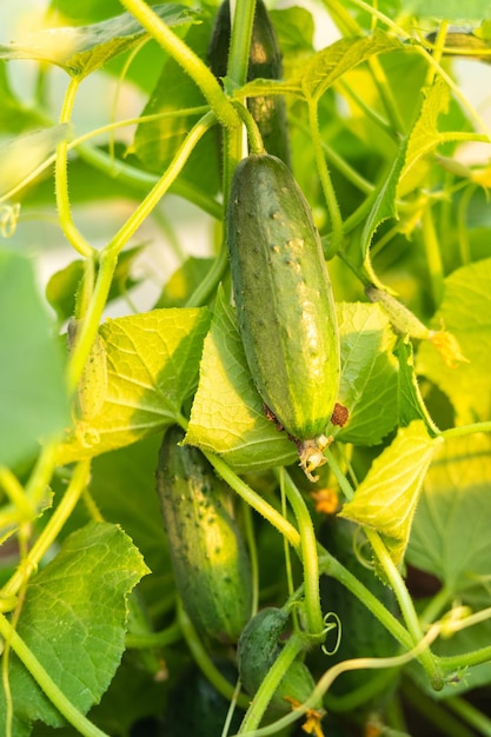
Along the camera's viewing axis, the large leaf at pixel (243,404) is 59.4 centimetres out.
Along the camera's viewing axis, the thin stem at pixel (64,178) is 57.8 centimetres out.
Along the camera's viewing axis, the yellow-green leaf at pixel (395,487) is 56.1 centimetres out.
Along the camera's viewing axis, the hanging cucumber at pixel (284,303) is 56.1 centimetres out.
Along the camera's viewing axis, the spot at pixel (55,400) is 43.4 centimetres out.
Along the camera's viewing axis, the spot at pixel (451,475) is 70.0 centimetres out.
